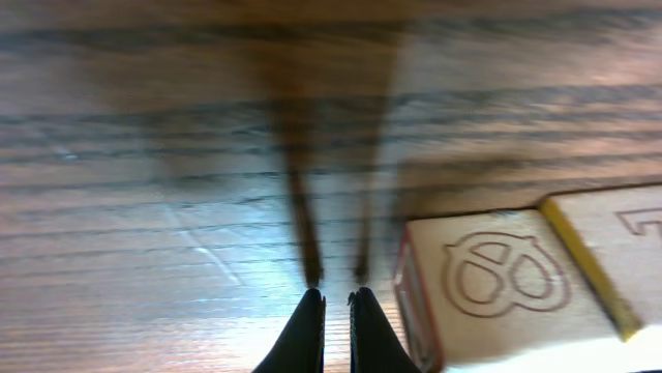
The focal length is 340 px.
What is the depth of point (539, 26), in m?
0.044
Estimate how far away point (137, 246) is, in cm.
7.2
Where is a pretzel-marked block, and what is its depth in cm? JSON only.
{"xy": [513, 316], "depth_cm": 6.1}
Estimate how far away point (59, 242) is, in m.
0.069
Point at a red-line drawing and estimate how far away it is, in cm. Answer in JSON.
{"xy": [518, 249], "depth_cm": 6.9}
